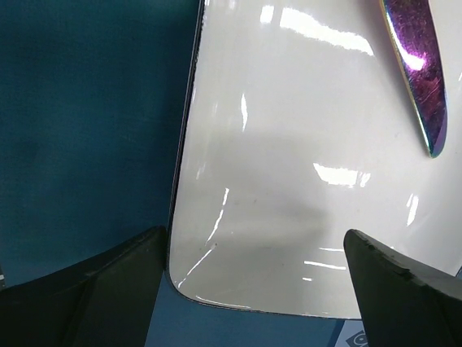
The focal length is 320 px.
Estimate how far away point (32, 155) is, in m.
0.14
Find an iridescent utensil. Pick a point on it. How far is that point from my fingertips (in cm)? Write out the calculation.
Where the fingertips would meet: at (257, 239), depth ≈ 14.9 cm
Iridescent utensil: at (409, 20), depth ≈ 12.3 cm
Forward = object depth - fingertip depth = 12.3 - 14.9 = -2.6 cm
Right of the fingertips ≈ 6.0 cm
Down from the fingertips ≈ -8.9 cm
Total distance = √(forward² + right² + down²) = √((-2.6)² + 6.0² + (-8.9)²) = 11.0 cm
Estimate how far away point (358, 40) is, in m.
0.13
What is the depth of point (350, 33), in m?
0.13
